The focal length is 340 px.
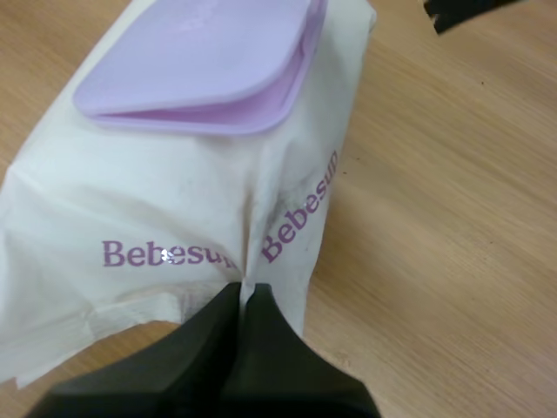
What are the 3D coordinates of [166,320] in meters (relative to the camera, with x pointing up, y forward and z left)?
(-0.050, 0.152, 0.053)

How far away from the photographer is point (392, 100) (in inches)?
9.77

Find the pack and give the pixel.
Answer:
(166, 210)

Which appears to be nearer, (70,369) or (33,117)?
(70,369)

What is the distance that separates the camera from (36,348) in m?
0.143

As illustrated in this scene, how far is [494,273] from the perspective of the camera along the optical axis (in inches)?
7.88

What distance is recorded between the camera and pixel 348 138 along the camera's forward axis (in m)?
0.223

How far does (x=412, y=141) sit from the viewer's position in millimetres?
234

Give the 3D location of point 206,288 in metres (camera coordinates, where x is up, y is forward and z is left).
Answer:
(-0.034, 0.144, 0.033)

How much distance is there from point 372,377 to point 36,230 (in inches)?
6.33

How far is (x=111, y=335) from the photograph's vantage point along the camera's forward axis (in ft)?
0.507

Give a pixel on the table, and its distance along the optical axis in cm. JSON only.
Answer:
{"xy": [452, 219], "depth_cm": 21.1}

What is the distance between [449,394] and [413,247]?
7.6 cm

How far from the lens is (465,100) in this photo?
265 mm

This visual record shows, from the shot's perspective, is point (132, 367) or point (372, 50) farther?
point (372, 50)

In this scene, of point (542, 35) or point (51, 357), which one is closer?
point (51, 357)

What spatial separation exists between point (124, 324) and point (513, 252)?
0.224 meters

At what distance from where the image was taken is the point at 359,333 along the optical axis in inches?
6.64

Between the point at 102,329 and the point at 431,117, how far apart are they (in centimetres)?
24.5
